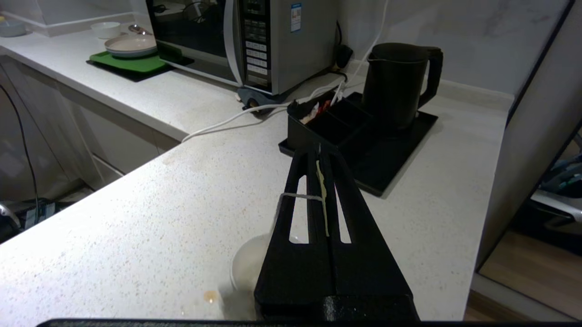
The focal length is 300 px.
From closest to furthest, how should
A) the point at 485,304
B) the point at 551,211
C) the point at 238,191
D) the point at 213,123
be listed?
the point at 238,191, the point at 213,123, the point at 485,304, the point at 551,211

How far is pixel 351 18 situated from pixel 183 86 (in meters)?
0.556

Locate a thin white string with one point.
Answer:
[295, 195]

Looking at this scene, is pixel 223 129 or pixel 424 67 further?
pixel 223 129

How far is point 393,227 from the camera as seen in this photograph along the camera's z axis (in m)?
0.486

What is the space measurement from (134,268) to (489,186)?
0.633 meters

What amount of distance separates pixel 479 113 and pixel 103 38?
146.8 centimetres

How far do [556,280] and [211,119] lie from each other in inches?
66.06

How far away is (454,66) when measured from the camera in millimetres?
840

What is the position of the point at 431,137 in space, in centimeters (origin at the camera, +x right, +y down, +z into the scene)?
(32.9, -7.4, 69.7)

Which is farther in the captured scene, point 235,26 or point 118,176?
point 118,176

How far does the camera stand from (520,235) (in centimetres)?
155.5

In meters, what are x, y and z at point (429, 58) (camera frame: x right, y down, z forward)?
(0.291, -0.235, 0.623)

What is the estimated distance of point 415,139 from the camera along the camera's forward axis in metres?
0.676

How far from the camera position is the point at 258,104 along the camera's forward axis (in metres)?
0.761

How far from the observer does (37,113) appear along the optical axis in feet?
4.729

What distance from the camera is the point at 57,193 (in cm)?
161.3

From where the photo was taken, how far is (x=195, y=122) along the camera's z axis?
29.06 inches
